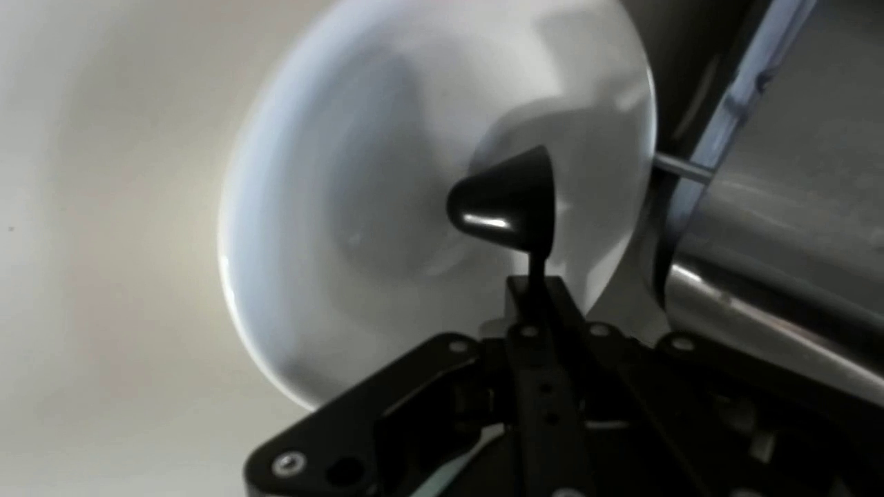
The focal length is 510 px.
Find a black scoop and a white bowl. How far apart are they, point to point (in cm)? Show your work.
Black scoop: pixel (507, 208), depth ≈ 14.8 cm
White bowl: pixel (373, 332), depth ≈ 16.5 cm
Offset in the image plane ≈ 5.7 cm
Depth offset = 16.5 - 14.8 = 1.7 cm
Total distance = √(offset in the image plane² + depth offset²) = √(5.7² + 1.7²) = 5.9 cm
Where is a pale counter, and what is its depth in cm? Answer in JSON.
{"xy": [124, 275], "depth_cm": 12.9}
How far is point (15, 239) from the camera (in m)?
0.11
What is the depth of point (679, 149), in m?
0.19
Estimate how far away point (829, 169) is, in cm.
14.4
